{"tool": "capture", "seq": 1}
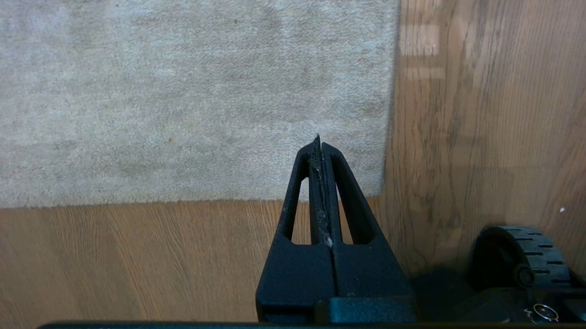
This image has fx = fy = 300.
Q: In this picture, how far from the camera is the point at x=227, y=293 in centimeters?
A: ~59.6 centimetres
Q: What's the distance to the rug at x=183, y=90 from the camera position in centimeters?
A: ~44.3 centimetres
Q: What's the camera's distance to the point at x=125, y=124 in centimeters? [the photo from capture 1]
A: ~46.7 centimetres
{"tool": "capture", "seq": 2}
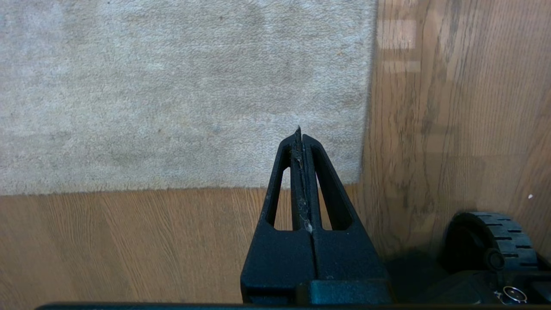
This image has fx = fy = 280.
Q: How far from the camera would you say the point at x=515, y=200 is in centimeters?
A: ~51.0 centimetres
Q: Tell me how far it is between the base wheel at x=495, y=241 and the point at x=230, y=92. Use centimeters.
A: ~46.6 centimetres
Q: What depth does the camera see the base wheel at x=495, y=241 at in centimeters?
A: ~41.8 centimetres
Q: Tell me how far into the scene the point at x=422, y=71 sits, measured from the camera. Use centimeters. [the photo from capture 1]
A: ~43.2 centimetres
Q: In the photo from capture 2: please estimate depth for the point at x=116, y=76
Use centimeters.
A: ~43.9 centimetres
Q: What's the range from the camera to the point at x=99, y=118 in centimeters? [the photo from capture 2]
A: ~46.8 centimetres
